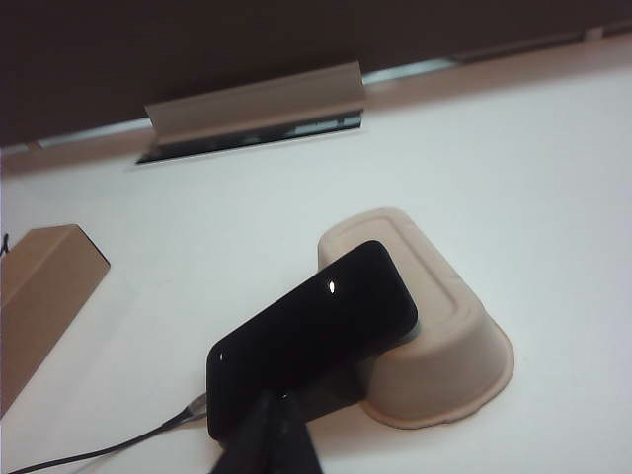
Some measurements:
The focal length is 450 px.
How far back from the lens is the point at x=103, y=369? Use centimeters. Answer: 39.9 cm from the camera.
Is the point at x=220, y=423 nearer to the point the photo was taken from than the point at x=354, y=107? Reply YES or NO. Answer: YES
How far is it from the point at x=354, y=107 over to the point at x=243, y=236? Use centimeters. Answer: Approximately 29.4 cm.
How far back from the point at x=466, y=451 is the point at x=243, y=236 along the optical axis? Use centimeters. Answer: Roughly 22.8 cm.
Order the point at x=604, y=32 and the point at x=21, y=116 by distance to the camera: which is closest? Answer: That's the point at x=604, y=32.
